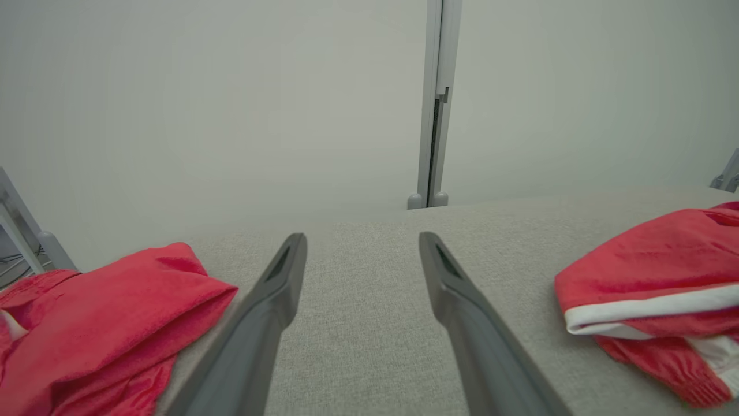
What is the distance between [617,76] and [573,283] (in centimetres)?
75.4

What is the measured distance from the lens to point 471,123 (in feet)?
2.27

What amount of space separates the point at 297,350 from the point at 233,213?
1.934ft

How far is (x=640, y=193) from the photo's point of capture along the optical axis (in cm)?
47.6

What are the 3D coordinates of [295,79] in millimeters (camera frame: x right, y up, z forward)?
(-158, 299, 593)

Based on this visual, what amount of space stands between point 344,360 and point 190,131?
624 mm

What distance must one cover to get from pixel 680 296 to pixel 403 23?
0.62 metres

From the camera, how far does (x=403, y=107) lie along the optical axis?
65.4 centimetres

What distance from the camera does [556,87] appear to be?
0.67 m

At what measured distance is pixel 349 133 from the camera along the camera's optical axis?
665 millimetres

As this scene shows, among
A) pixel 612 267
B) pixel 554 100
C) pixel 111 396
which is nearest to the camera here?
pixel 111 396

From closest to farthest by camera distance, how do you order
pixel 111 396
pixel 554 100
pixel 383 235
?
1. pixel 111 396
2. pixel 383 235
3. pixel 554 100

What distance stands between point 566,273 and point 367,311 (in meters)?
0.18

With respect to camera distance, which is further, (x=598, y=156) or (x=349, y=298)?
(x=598, y=156)

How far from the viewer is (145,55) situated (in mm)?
529

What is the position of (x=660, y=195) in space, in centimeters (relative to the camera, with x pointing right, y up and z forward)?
(50.1, 4.5, 46.9)

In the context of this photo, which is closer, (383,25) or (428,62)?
(383,25)

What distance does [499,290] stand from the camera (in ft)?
0.88

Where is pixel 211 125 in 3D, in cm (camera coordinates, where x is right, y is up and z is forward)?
(-34.8, 20.9, 61.1)

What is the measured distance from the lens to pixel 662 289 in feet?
0.65

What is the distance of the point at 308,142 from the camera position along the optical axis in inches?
26.01

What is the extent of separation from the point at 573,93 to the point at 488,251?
62.3cm
